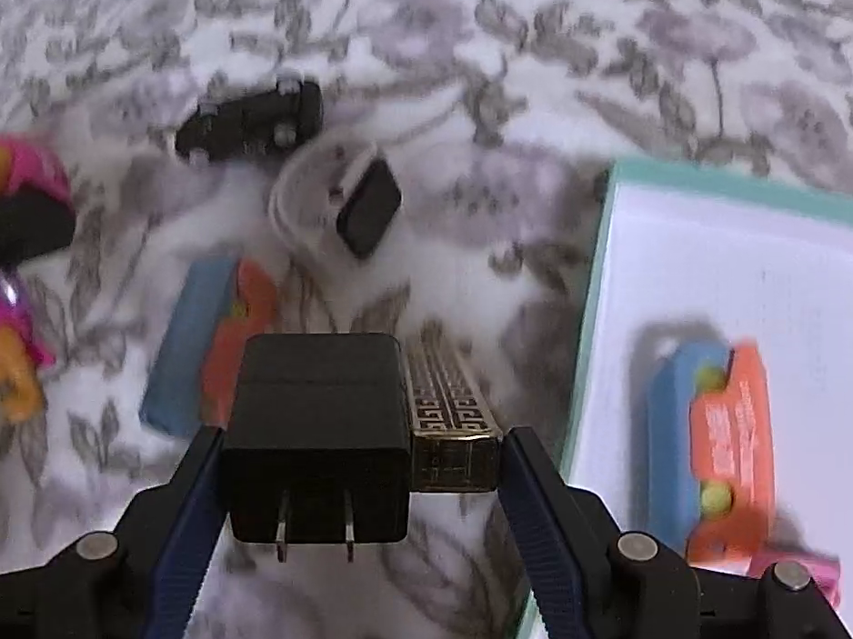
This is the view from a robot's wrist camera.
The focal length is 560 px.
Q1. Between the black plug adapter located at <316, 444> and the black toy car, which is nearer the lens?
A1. The black plug adapter

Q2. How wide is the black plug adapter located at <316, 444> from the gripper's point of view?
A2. Roughly 3.6 centimetres

